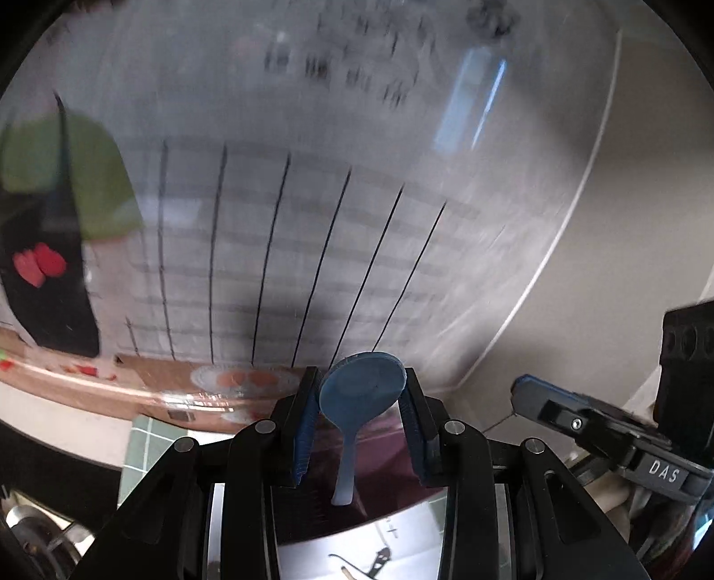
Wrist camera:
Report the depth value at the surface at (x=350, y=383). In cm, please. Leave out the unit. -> 11.1
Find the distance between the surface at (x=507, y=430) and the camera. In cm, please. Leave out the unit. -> 29.9
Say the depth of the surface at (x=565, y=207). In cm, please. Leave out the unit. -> 24.5
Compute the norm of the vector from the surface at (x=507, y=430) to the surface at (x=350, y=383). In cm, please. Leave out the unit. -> 31.9
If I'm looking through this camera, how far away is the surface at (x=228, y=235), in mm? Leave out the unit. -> 171
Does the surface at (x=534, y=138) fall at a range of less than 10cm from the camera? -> nope
